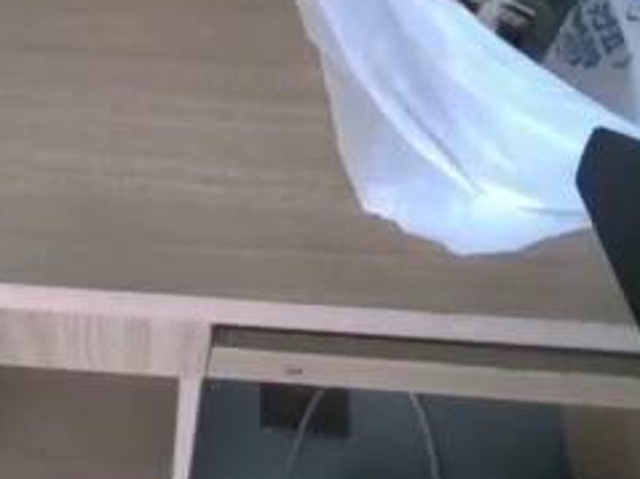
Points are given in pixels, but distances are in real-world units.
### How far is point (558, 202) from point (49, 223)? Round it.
distance from point (558, 202) to point (49, 223) is roughly 24 centimeters

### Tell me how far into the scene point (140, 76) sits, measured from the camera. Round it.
Point (140, 76) has a depth from the camera of 50 centimeters.

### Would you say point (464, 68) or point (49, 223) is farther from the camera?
Of the two, point (464, 68) and point (49, 223), the farther is point (49, 223).

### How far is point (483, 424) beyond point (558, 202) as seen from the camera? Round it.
In this image, point (483, 424) is behind point (558, 202) by roughly 76 centimeters.

